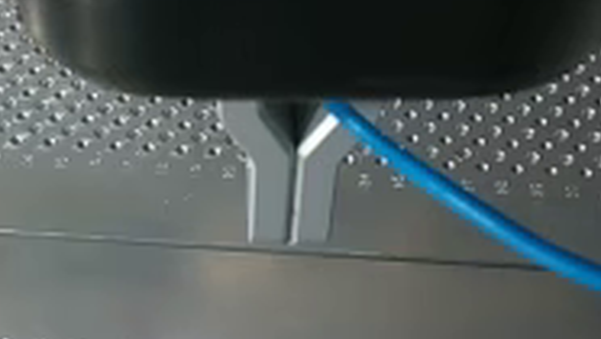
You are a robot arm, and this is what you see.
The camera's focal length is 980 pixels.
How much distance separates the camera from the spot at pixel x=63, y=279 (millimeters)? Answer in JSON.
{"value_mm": 517}

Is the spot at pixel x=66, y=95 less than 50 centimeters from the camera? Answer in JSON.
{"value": false}

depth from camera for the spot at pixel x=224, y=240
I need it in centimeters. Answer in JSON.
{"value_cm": 54.4}

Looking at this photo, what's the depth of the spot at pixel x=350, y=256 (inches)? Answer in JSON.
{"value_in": 21.5}

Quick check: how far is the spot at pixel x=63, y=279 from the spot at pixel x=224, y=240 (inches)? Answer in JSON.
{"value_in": 3.6}

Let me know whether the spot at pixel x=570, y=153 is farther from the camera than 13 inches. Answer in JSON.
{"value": true}

